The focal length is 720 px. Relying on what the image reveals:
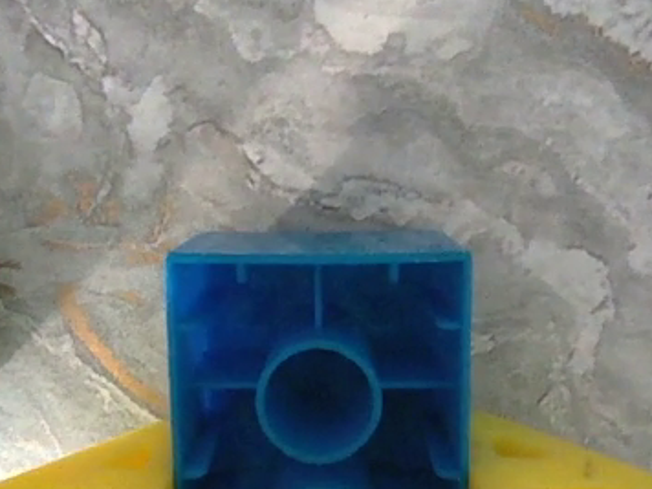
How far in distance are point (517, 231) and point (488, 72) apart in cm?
2.2

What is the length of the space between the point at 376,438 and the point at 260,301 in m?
0.02

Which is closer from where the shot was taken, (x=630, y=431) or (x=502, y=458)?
(x=502, y=458)

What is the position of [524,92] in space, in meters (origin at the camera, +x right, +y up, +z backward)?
(0.026, 0.020, -0.094)

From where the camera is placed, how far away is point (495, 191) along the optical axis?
96 mm

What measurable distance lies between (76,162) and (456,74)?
0.175 ft

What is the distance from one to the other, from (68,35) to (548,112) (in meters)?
0.07

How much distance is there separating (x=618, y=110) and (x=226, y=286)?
5.6cm

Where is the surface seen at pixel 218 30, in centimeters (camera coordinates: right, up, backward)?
(-1.4, 2.9, -9.4)

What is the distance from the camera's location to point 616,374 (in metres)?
0.10

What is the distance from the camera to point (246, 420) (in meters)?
0.08

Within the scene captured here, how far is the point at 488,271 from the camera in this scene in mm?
98

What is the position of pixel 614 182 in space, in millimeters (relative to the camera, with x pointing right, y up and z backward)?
(38, 8, -95)

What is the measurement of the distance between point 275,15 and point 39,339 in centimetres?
5.6

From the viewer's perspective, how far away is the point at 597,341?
9.9 cm

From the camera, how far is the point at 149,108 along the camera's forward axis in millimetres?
96

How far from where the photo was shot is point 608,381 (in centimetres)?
9.9

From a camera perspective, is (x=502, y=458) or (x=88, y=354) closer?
(x=502, y=458)

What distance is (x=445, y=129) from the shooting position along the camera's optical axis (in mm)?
95

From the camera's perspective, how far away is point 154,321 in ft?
0.33
